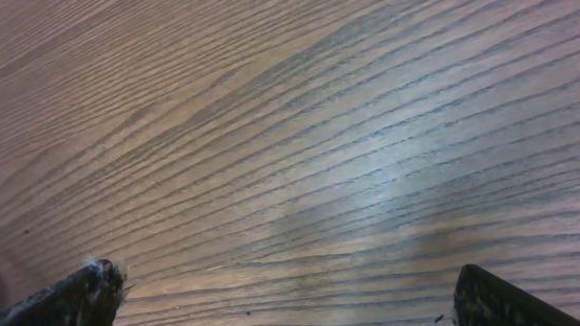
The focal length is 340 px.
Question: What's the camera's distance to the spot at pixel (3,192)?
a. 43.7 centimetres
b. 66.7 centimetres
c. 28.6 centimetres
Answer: c

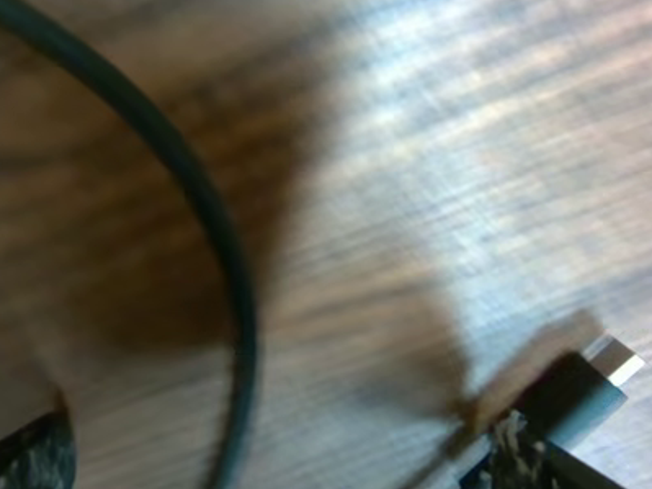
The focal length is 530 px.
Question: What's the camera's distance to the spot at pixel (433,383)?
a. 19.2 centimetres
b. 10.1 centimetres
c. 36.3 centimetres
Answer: b

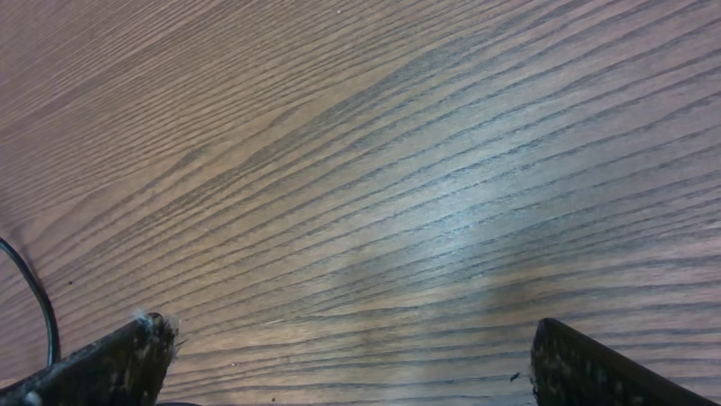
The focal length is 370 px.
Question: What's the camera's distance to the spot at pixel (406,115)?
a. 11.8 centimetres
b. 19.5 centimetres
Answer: b

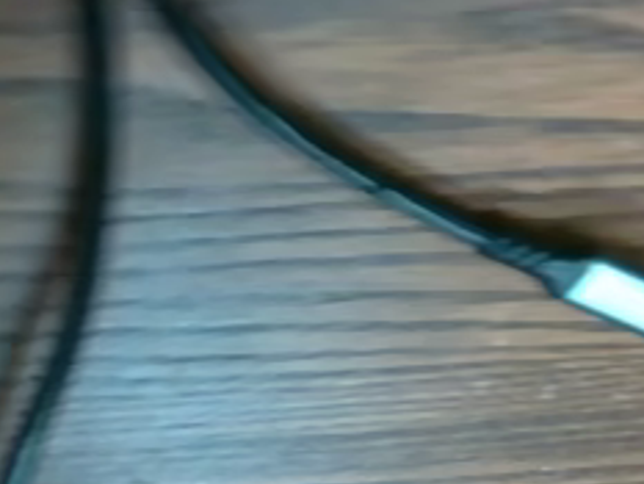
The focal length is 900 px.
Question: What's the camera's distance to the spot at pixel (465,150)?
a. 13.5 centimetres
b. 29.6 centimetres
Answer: a

